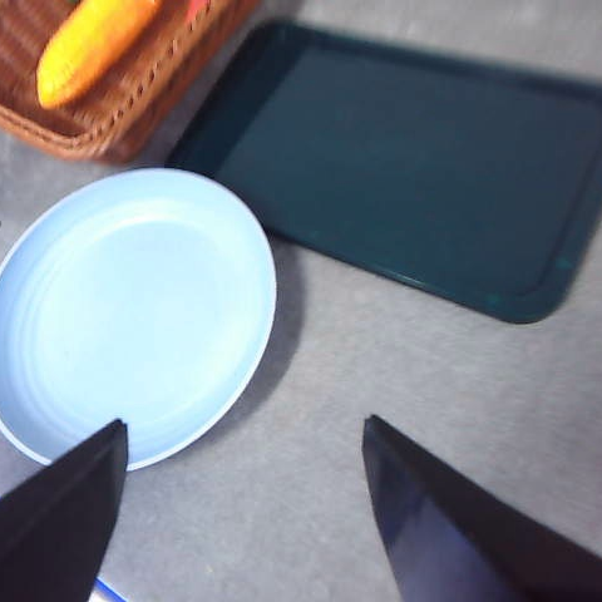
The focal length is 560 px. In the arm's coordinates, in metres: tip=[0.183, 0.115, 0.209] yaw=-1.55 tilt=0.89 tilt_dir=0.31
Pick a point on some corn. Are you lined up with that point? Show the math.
Corn: pixel (102, 28)
Spot straight below the gripper: (366, 523)
Offset right in the image ≈ -0.159 m
Offset up in the image ≈ 0.348 m
Image right, in the arm's axes = (cos(yaw), sin(yaw)) = (cos(-1.55), sin(-1.55)) = (0.021, -1.000)
Image up, in the arm's axes = (-sin(yaw), cos(yaw)) = (1.000, 0.021)
Move = offset right × image right + offset up × image up = -0.159 × (0.021, -1.000) + 0.348 × (1.000, 0.021) = (0.345, 0.166) m
Target = tip + move = (0.183, 0.115) + (0.345, 0.166) = (0.528, 0.281) m
Distance to move = √(0.345² + 0.166²) = 0.383 m
Lined up (within 0.02 m)? 0.383 ≥ 0.02, so no
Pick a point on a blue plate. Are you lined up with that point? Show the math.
Blue plate: pixel (129, 304)
Spot straight below the gripper: (366, 523)
Offset right in the image ≈ -0.144 m
Offset up in the image ≈ 0.140 m
Image right, in the arm's axes = (cos(yaw), sin(yaw)) = (cos(-1.55), sin(-1.55)) = (0.021, -1.000)
Image up, in the arm's axes = (-sin(yaw), cos(yaw)) = (1.000, 0.021)
Move = offset right × image right + offset up × image up = -0.144 × (0.021, -1.000) + 0.140 × (1.000, 0.021) = (0.137, 0.147) m
Target = tip + move = (0.183, 0.115) + (0.137, 0.147) = (0.320, 0.262) m
Distance to move = √(0.137² + 0.147²) = 0.201 m
Lined up (within 0.02 m)? 0.201 ≥ 0.02, so no
